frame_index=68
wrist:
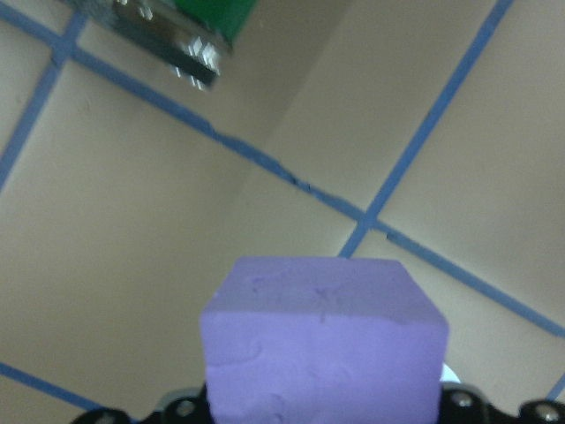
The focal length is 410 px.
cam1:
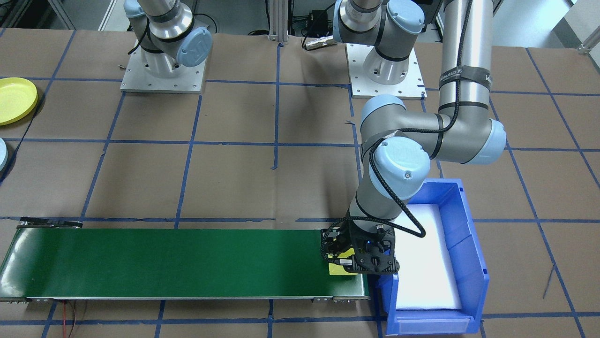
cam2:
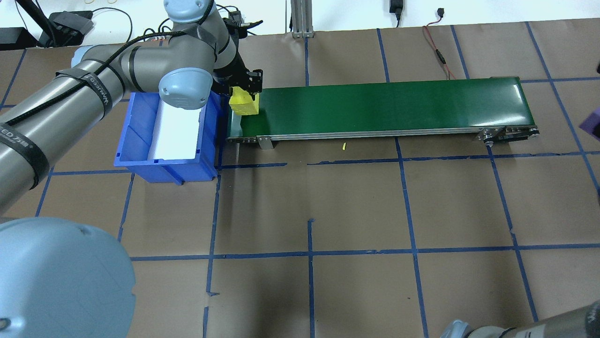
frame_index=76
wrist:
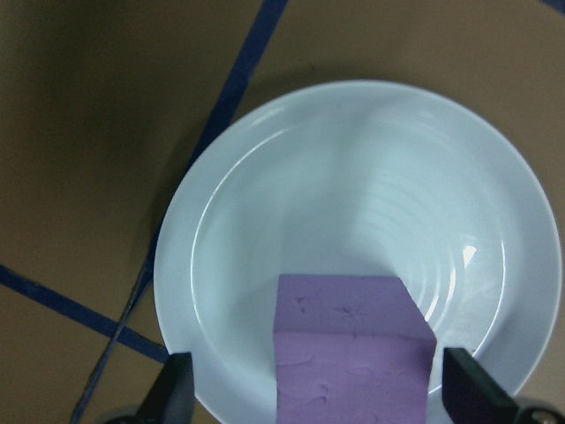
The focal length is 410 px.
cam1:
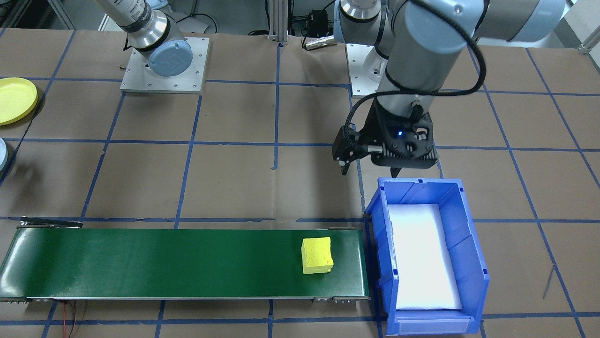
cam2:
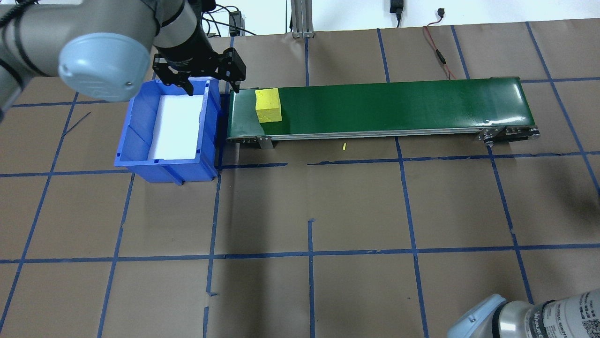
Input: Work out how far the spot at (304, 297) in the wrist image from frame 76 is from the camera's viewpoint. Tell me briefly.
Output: Somewhere near 0.184 meters.
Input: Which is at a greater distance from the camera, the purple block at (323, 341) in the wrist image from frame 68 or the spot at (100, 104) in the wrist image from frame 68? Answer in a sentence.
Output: The spot at (100, 104) in the wrist image from frame 68 is deeper.
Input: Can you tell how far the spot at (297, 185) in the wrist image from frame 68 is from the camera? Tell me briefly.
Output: Roughly 0.304 meters.
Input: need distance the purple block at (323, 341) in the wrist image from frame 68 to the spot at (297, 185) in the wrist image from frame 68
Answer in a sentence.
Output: The distance is about 0.211 meters.
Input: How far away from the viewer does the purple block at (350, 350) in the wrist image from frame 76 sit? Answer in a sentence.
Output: I'd say 0.154 meters.
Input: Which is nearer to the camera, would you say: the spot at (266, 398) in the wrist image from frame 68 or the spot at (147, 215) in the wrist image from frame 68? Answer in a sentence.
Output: The spot at (266, 398) in the wrist image from frame 68 is the nearer one.
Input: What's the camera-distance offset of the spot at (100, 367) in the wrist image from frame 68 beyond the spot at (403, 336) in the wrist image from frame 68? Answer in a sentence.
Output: My estimate is 0.223 meters.
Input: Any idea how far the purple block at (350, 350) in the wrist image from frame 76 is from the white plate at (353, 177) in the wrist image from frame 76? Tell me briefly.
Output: Roughly 0.083 meters.
